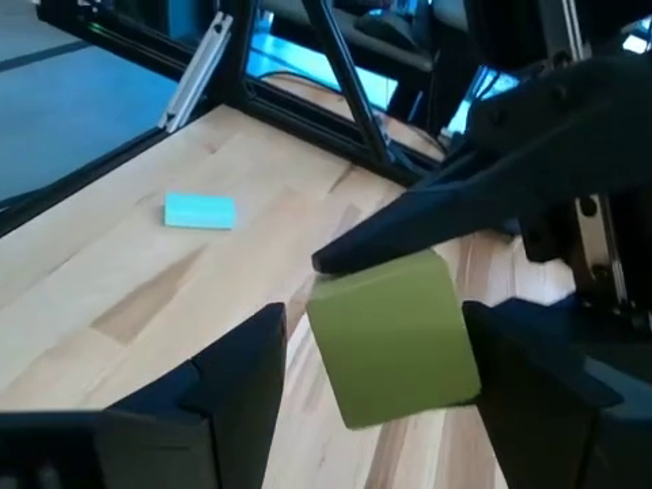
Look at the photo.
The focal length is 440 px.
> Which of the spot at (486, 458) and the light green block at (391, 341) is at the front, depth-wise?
The light green block at (391, 341) is closer to the camera.
